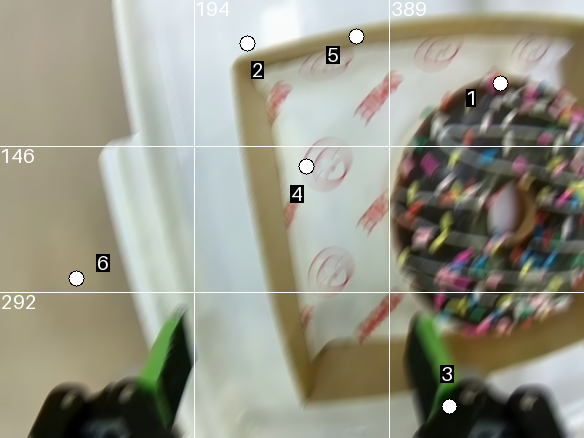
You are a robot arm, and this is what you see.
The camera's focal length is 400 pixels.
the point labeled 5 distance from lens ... 13 centimetres
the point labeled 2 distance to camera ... 15 centimetres
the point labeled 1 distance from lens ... 12 centimetres
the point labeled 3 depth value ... 8 centimetres
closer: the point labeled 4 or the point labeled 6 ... the point labeled 4
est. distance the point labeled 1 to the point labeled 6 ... 21 centimetres
